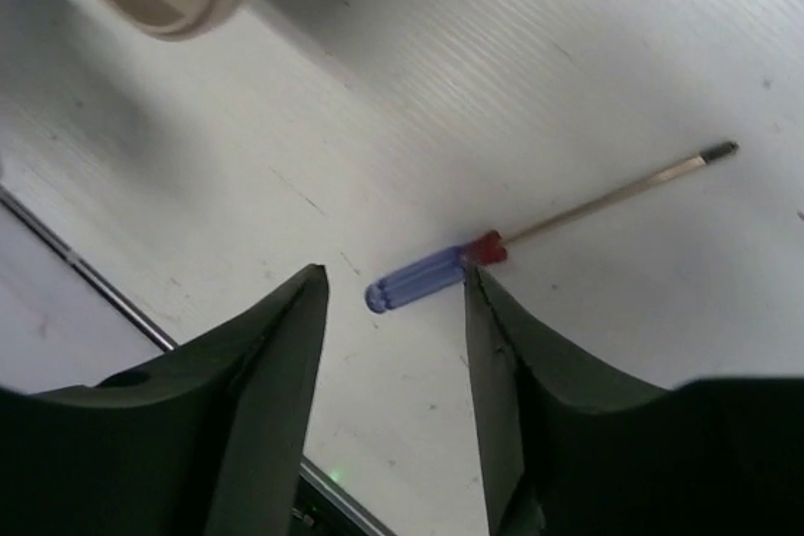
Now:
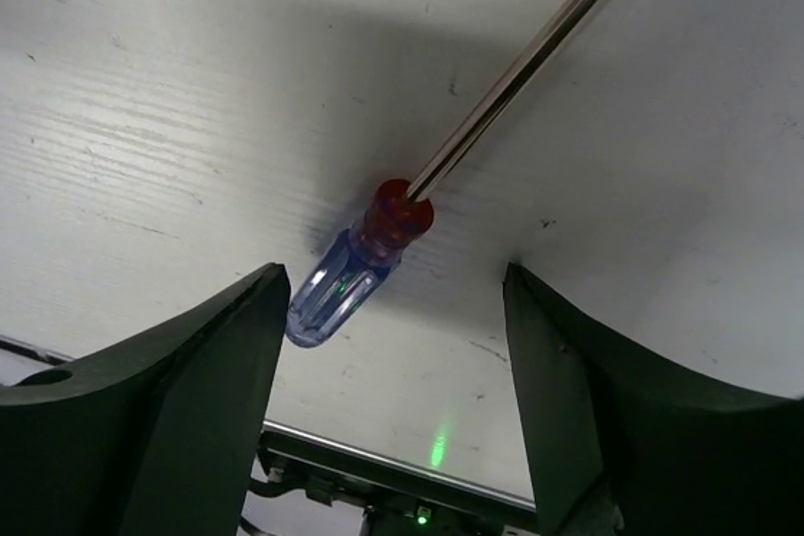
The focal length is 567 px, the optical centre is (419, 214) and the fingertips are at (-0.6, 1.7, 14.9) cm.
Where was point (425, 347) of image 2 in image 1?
[422, 351]
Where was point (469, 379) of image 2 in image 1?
[435, 388]
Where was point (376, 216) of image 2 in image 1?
[477, 244]
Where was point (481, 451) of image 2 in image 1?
[395, 467]
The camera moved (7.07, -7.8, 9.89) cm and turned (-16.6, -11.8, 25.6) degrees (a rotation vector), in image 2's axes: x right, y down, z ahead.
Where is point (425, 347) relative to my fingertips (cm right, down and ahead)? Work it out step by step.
Same point in image 1: (422, 351)
Lens distortion: small
Without the rotation = (422, 351) rotated by (16.6, 11.8, -25.6) degrees = (559, 150)
Parallax in y = 150 - 347 = -197 px
Pixels from centre = 150 - 214 = -64 px
Depth = (focal length · move down - pixels from centre · move ahead) / parallax = (567 · (-7.8) - (-64) · 9.89) / (-197) = (-4422.6 - (-632.96)) / (-197) = -3789.64 / (-197) = 19.2 cm
Right of the camera = (x - centre x) · depth / focal length = (425 - 419) · 19.2 / 567 = 0.2 cm
Down from the camera = (y - centre y) · depth / focal length = (347 - 214) · 19.2 / 567 = 4.5 cm
Offset = (right, down, depth) - fingertips = (0.2, 4.5, 19.2) - (-0.6, 1.7, 14.9) = (0.8, 2.8, 4.3) cm
Would closing now pinch that exact spot? no
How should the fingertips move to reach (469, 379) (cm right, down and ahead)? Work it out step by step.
Same point in image 1: (435, 388)
Lens distortion: small
Without the rotation = (435, 388) rotated by (16.6, 11.8, -25.6) degrees = (586, 177)
Parallax in y = 177 - 379 = -202 px
Pixels from centre = 177 - 214 = -37 px
Depth = (focal length · move down - pixels from centre · move ahead) / parallax = (567 · (-7.8) - (-37) · 9.89) / (-202) = (-4422.6 - (-365.93)) / (-202) = -4056.67 / (-202) = 20.1 cm
Right of the camera = (x - centre x) · depth / focal length = (469 - 419) · 20.1 / 567 = 1.8 cm
Down from the camera = (y - centre y) · depth / focal length = (379 - 214) · 20.1 / 567 = 5.8 cm
Offset = (right, down, depth) - fingertips = (1.8, 5.8, 20.1) - (-0.6, 1.7, 14.9) = (2.4, 4.1, 5.2) cm
Would closing now pinch that exact spot? no
